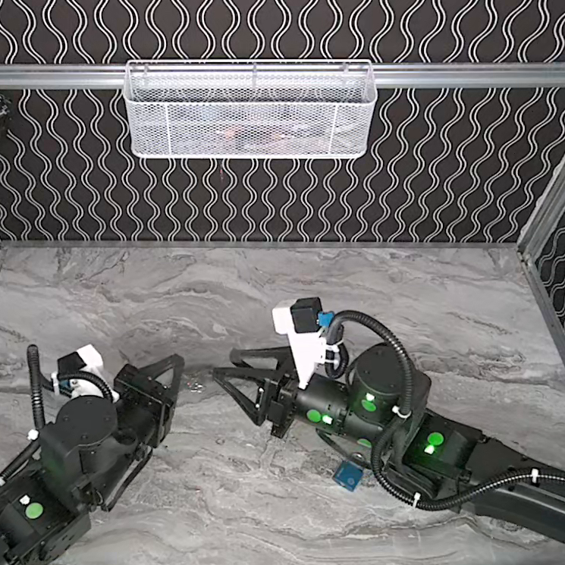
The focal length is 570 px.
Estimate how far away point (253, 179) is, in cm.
114.0
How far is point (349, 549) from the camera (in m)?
0.839
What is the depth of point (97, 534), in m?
0.866
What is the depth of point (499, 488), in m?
0.505
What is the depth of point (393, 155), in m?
1.096
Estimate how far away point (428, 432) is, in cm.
57.8
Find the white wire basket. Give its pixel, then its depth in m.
(246, 110), 0.615 m
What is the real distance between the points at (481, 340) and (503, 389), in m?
0.108
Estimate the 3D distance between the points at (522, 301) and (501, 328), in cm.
9.3
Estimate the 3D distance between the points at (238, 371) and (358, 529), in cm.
39.7
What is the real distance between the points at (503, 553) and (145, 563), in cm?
52.9
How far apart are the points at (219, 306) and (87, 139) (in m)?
0.406
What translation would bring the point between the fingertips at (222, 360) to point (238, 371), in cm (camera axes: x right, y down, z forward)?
1.8, 0.8, -4.1
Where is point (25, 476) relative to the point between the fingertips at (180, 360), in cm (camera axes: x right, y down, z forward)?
-14.3, 10.2, -15.0
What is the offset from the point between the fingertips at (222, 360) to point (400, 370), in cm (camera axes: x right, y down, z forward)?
15.4, -1.0, -18.3
